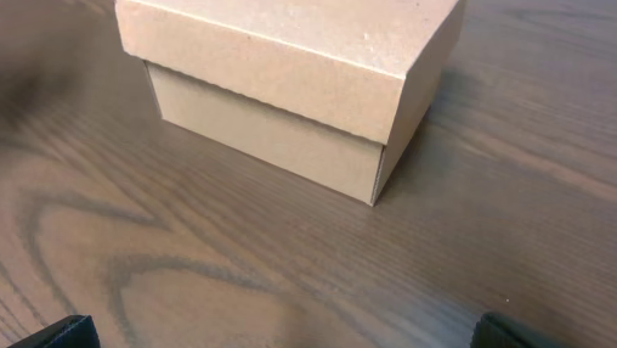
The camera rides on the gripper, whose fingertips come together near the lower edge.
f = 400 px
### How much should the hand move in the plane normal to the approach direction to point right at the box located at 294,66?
right 0.6 cm and up 4.9 cm

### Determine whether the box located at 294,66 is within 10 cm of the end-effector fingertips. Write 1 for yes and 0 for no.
0

